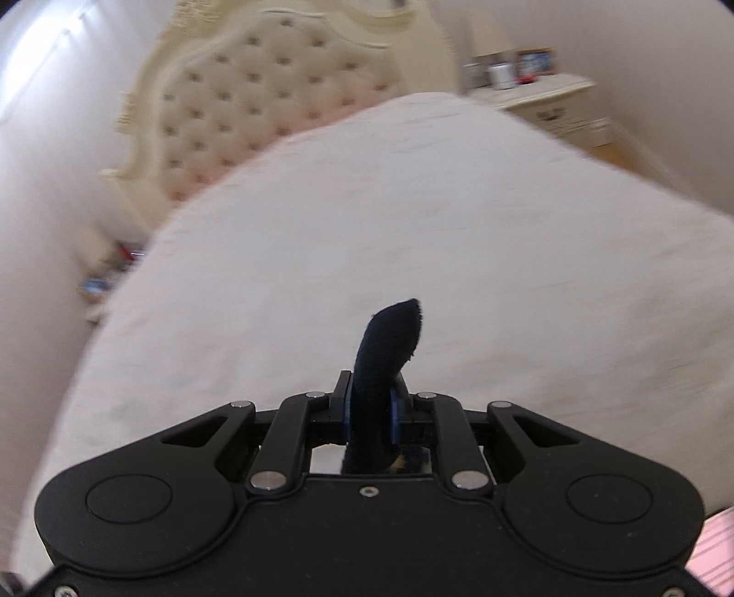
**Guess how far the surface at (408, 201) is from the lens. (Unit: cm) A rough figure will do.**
Looking through the camera, the surface at (408, 201) is about 71 cm away.

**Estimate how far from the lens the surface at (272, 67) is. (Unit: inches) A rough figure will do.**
The surface at (272, 67) appears at a camera distance of 41 in.

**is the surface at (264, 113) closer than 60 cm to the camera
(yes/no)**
no

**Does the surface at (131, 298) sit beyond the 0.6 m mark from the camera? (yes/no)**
yes

